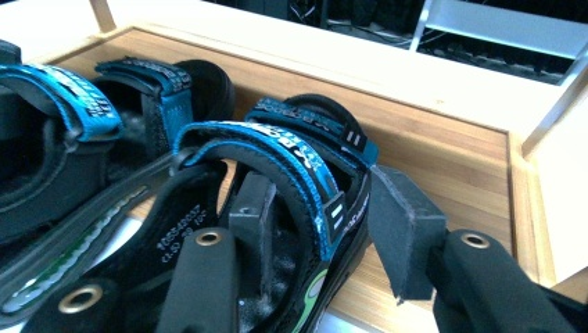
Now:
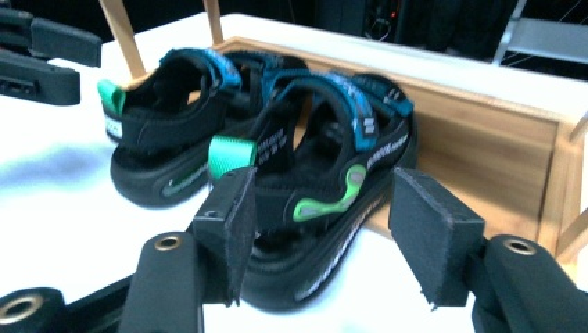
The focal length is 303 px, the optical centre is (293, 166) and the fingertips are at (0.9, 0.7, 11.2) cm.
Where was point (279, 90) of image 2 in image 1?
[189, 152]
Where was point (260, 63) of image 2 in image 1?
[153, 84]
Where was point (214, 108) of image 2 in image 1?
[80, 167]
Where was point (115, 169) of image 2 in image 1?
out of view
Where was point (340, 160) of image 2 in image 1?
[299, 280]
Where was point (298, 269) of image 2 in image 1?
out of view
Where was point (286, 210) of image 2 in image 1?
out of view
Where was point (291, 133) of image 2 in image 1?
[214, 202]
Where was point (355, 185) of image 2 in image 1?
[315, 295]
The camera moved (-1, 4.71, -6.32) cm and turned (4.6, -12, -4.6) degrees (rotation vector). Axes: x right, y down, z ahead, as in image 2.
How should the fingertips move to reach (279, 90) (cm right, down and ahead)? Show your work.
In image 1: (189, 152)
Lens distortion: small
Without the rotation = (189, 152) rotated by (-4.6, 12, 4.6) degrees = (257, 171)
Parallax in y = 171 - 90 = 81 px
Pixels from centre = 171 - 166 = 5 px
Depth = (focal length * move down - pixels from centre * move ahead) / parallax = (303 * 4.71 - 5 * (-6.32)) / 81 = (1427.13 - (-31.6)) / 81 = 1458.73 / 81 = 18.0 cm
Right of the camera = (x - centre x) * depth / focal length = (279 - 293) * 18.0 / 303 = -0.8 cm
Down from the camera = (y - centre y) * depth / focal length = (90 - 166) * 18.0 / 303 = -4.5 cm
Offset = (right, down, depth) - fingertips = (-0.8, -4.5, 18.0) - (0.9, 0.7, 11.2) = (-1.7, -5.2, 6.8) cm
Between the fingers? no
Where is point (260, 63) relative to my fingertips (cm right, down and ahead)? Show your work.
In image 1: (153, 84)
Lens distortion: small
Without the rotation = (153, 84) rotated by (-4.6, 12, 4.6) degrees = (231, 107)
Parallax in y = 107 - 63 = 44 px
Pixels from centre = 107 - 166 = -59 px
Depth = (focal length * move down - pixels from centre * move ahead) / parallax = (303 * 4.71 - (-59) * (-6.32)) / 44 = (1427.13 - 372.88) / 44 = 1054.25 / 44 = 24.0 cm
Right of the camera = (x - centre x) * depth / focal length = (260 - 293) * 24.0 / 303 = -2.6 cm
Down from the camera = (y - centre y) * depth / focal length = (63 - 166) * 24.0 / 303 = -8.2 cm
Offset = (right, down, depth) - fingertips = (-2.6, -8.2, 24.0) - (0.9, 0.7, 11.2) = (-3.5, -8.9, 12.8) cm
Between the fingers? no
